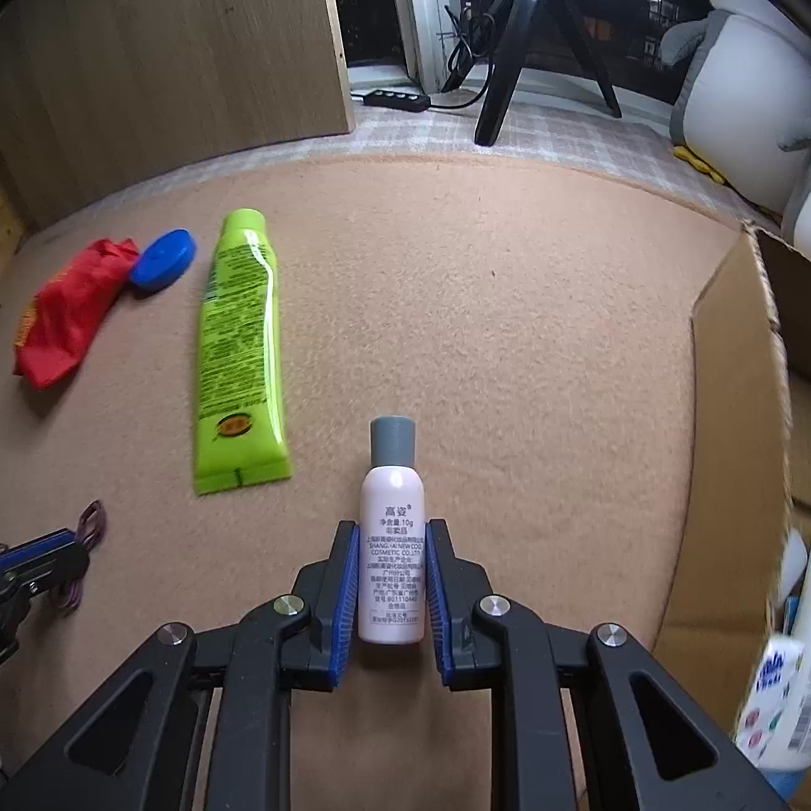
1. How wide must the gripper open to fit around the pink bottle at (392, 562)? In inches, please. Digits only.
0.8
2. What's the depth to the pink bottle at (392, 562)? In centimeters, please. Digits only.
10.4
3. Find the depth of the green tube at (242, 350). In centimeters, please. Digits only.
16.1
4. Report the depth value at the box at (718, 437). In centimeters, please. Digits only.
10.2
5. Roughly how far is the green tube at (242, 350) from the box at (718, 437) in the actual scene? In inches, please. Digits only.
7.8
